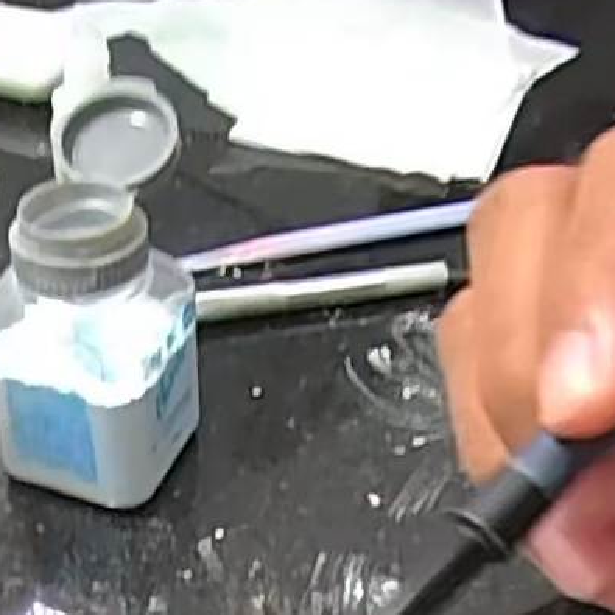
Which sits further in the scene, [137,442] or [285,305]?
[285,305]

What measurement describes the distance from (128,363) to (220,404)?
1.89 inches

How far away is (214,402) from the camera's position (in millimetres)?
289

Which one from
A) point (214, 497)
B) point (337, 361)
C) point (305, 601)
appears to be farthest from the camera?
point (337, 361)

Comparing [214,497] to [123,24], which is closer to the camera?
[214,497]

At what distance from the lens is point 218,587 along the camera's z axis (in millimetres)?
237

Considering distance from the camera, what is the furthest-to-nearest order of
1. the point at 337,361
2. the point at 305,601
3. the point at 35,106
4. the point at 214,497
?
the point at 35,106 → the point at 337,361 → the point at 214,497 → the point at 305,601

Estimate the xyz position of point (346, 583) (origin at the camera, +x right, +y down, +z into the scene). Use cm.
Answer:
(0.9, 6.1, 24.0)

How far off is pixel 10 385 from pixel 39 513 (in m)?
0.035

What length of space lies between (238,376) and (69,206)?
77 millimetres

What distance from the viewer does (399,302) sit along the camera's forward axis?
0.330m

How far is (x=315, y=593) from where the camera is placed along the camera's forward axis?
23.7 centimetres

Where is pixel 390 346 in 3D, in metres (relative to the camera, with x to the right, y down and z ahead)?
(0.023, 0.011, 0.310)

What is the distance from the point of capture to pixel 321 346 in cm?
31.3

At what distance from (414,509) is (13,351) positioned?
101 millimetres

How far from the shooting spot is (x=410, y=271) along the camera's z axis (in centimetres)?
32.9

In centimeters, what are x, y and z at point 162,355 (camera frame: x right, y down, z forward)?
(-3.3, 1.1, 24.5)

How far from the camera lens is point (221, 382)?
0.971ft

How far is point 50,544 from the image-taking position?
245 mm

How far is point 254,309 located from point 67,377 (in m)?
0.089

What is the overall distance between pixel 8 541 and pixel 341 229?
0.510 ft

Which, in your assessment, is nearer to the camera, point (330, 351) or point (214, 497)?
point (214, 497)

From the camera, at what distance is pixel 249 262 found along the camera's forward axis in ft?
1.124
